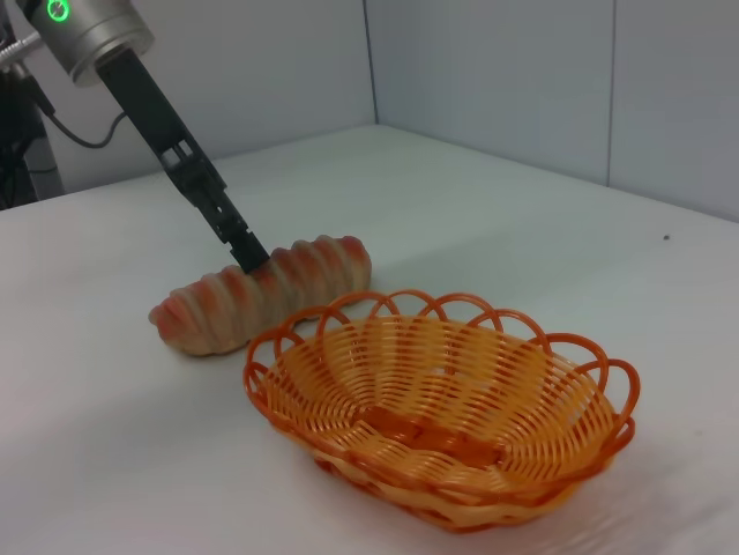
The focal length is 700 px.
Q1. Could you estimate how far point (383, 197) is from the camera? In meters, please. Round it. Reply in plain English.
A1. 0.66 m or so.

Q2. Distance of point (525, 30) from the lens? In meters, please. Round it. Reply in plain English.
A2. About 0.65 m from the camera.

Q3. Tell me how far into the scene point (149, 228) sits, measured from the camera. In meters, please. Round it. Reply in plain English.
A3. It's roughly 0.66 m from the lens.

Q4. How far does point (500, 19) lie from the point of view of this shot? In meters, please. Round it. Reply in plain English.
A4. 0.68 m, roughly.

